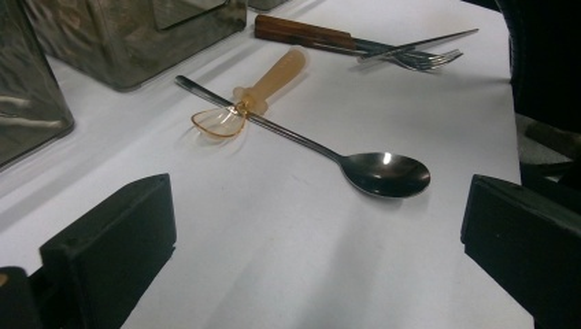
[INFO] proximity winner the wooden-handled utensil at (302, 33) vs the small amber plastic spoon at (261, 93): The small amber plastic spoon
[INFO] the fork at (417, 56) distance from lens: 0.302 m
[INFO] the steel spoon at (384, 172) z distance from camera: 0.176 m
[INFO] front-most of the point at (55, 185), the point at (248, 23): The point at (55, 185)
